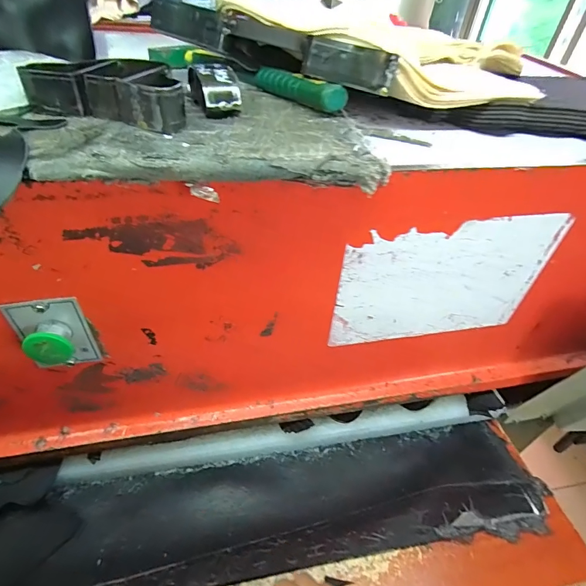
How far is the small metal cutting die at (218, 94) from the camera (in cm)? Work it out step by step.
Edge pixels: (214, 63), (214, 118)
Actual size ≈ 4.8 cm
Apparent size = 118 - 63 = 55 px
Focal length ≈ 380 px
Depth = focal length × actual size / apparent size = 380 × 4.8 / 55 = 33.2 cm
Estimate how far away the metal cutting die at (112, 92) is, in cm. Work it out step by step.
Edge pixels: (18, 73), (184, 102)
Actual size ≈ 14.8 cm
Apparent size = √((184 - 18)² + (102 - 73)²) = 169 px
Depth = focal length × actual size / apparent size = 380 × 14.8 / 169 = 33.3 cm
